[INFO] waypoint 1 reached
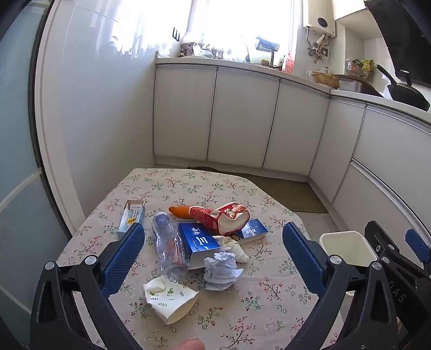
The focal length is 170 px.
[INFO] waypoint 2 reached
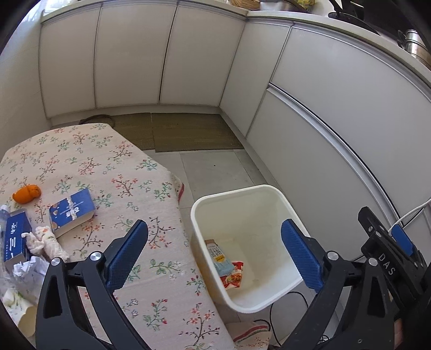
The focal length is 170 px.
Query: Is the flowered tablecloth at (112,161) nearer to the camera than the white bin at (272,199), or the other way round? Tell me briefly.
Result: The flowered tablecloth, it seems.
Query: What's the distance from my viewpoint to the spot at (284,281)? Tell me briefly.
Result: Maybe 0.29 m.
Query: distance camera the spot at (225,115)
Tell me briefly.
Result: Roughly 1.09 m.
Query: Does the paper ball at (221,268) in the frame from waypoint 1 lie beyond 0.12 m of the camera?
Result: Yep
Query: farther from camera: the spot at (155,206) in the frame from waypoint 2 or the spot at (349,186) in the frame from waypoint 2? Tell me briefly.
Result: I think the spot at (349,186) in the frame from waypoint 2.
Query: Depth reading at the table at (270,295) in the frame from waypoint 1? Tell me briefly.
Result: 0.26 m, roughly.
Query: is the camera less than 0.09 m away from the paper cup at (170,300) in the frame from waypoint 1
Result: Nope
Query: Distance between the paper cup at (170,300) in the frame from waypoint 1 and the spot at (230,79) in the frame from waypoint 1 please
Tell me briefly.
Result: I get 1.08 m.
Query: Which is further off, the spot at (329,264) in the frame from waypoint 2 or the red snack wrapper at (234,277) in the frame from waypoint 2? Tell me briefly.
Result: The red snack wrapper at (234,277) in the frame from waypoint 2 lies farther out.
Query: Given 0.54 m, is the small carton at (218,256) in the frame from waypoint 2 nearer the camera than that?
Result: Yep
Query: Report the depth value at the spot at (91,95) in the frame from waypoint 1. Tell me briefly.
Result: Depth: 0.44 m.
